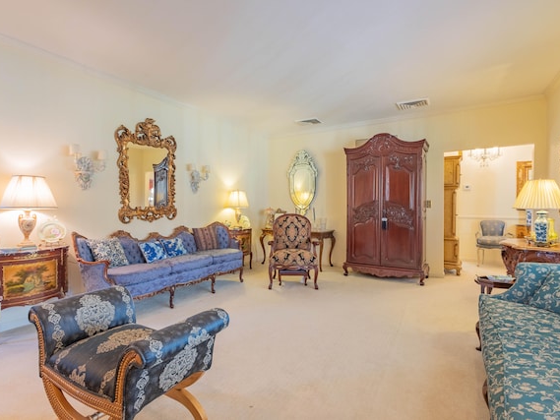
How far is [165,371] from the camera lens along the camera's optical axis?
60.6 inches

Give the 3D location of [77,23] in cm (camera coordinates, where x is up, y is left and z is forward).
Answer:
(167, 181, 289)

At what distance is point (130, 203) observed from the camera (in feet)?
14.6

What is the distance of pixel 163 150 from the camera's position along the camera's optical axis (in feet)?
16.0

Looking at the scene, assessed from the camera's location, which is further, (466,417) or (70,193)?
(70,193)

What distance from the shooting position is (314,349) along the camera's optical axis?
2731 mm

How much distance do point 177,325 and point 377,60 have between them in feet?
11.0

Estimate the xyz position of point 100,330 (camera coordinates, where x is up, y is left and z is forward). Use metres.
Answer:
(-0.74, 1.10, 1.98)

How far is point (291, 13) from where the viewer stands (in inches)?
105

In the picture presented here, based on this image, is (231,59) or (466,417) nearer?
(466,417)

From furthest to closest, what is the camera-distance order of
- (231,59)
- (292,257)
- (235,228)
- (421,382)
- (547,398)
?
(235,228)
(292,257)
(231,59)
(421,382)
(547,398)

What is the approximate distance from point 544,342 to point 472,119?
434 centimetres

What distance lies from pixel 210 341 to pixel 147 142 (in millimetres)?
3649

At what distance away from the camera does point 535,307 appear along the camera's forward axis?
7.59 feet

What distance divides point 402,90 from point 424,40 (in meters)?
1.35

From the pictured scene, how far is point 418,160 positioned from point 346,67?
2048 millimetres

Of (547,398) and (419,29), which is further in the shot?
(419,29)

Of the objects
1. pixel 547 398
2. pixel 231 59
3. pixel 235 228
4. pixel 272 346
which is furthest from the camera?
pixel 235 228

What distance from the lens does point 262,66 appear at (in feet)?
12.1

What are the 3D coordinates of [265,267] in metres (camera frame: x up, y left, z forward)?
(-1.14, 0.29, 6.35)

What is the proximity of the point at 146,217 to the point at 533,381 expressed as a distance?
4.51m

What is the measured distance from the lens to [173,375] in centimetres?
159

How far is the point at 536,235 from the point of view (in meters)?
3.44
